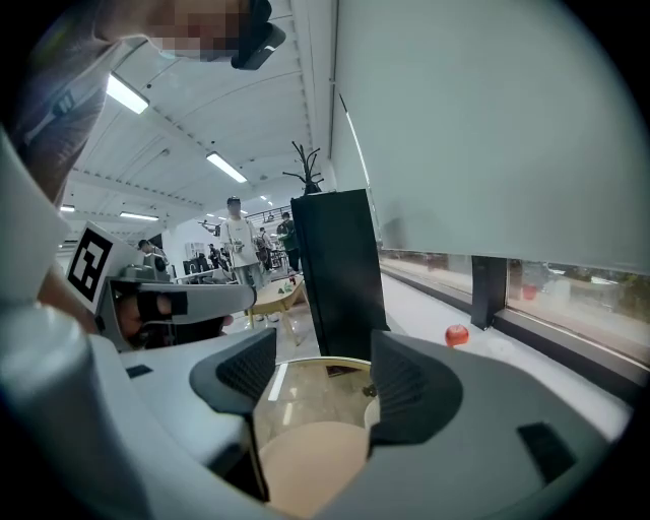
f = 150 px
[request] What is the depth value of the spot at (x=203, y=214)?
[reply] 13.0 feet
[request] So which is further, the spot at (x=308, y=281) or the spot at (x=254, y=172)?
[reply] the spot at (x=254, y=172)
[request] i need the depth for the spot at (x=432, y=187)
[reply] 1.7 feet
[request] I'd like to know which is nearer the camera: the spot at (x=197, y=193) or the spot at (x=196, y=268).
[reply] the spot at (x=197, y=193)
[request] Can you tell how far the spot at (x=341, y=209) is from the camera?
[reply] 2.5 feet
